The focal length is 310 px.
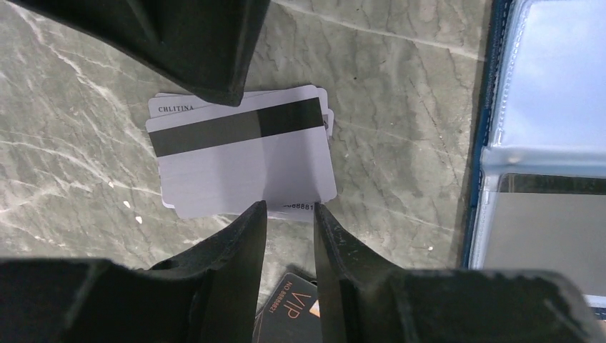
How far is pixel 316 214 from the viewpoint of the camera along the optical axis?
127 millimetres

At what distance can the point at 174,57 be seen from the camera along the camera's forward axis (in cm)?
8.1

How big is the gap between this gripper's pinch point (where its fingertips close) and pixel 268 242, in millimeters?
29

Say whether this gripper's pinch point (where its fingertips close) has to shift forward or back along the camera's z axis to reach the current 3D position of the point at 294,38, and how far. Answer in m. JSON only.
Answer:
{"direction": "back", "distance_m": 0.018}

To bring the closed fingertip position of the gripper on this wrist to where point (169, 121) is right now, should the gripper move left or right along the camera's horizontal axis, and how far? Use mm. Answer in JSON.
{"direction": "left", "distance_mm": 59}

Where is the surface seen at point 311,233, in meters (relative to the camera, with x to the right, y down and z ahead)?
(0.005, 0.031, 0.161)

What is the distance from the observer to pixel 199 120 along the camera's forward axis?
14.8 cm

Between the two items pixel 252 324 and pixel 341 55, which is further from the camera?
pixel 341 55

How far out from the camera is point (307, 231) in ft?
0.527

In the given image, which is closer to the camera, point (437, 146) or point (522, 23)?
point (522, 23)

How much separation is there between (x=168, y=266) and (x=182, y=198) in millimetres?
95

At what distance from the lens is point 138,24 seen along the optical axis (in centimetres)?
7.1

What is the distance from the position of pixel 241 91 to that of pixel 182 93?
0.062 m

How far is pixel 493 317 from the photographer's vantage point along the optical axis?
0.100 ft

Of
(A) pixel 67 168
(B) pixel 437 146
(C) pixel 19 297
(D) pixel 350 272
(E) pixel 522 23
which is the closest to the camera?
(C) pixel 19 297

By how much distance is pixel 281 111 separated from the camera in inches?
5.53

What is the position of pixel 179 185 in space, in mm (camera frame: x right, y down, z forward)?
(-64, 6, 161)

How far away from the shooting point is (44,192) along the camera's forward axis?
0.579 ft

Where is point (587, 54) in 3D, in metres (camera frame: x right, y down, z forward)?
(0.103, -0.043, 0.110)

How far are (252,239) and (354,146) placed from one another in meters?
0.066

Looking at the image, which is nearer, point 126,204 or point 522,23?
point 522,23

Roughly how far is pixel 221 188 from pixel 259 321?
8.5 cm

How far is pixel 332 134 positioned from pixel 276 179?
0.113ft

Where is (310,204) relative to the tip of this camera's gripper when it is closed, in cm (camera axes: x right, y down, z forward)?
(1.0, -0.2, 0.3)

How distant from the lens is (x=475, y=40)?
4.82 inches

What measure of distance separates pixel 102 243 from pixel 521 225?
0.727 ft

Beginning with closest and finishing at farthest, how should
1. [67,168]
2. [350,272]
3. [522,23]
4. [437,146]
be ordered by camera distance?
1. [350,272]
2. [522,23]
3. [437,146]
4. [67,168]
